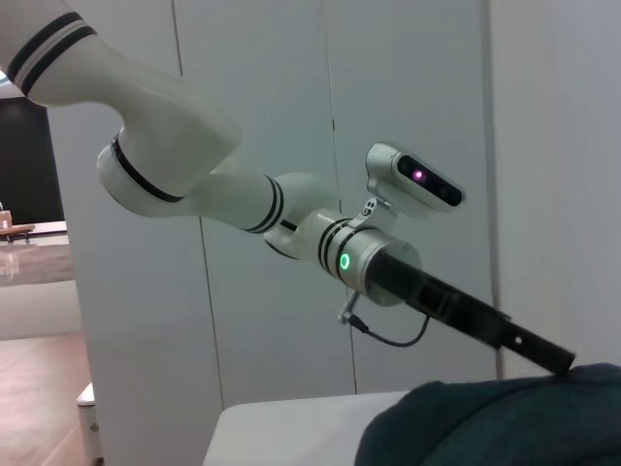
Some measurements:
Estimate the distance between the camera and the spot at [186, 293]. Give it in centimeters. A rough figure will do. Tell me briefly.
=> Looks like 142 centimetres.
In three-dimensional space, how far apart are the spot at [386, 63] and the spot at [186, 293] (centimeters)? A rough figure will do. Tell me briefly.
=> ~71 centimetres
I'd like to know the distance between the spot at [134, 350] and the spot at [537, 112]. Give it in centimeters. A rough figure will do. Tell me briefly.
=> ~107 centimetres
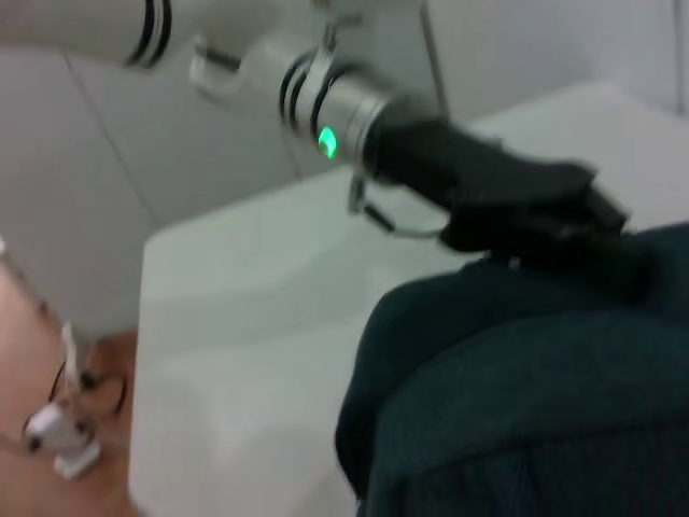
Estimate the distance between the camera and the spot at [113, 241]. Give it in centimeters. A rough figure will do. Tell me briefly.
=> Looks like 148 centimetres.
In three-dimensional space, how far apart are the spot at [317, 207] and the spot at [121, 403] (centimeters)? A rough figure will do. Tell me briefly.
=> ~110 centimetres
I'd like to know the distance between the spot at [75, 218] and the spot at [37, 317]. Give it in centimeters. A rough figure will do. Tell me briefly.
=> ~66 centimetres
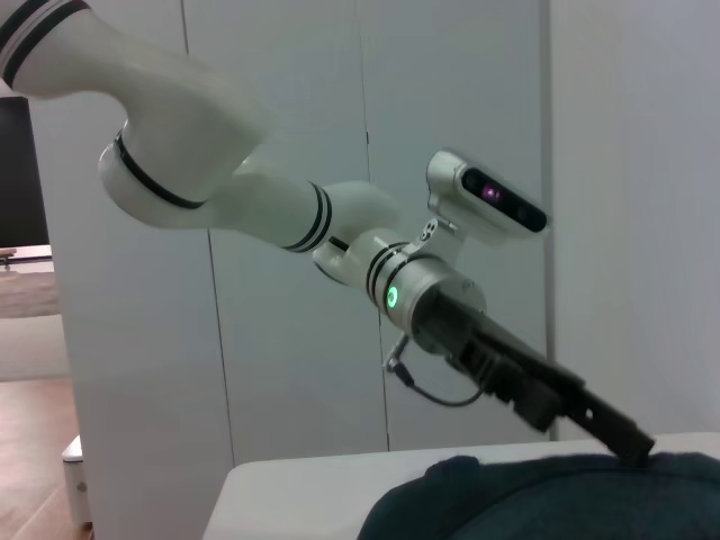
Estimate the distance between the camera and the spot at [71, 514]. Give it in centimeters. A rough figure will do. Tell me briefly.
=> Looks like 193 centimetres.
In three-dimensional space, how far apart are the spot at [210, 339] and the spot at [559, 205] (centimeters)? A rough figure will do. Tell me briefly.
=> ~74 centimetres
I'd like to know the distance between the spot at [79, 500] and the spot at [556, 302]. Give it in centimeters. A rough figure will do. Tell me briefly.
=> ~143 centimetres
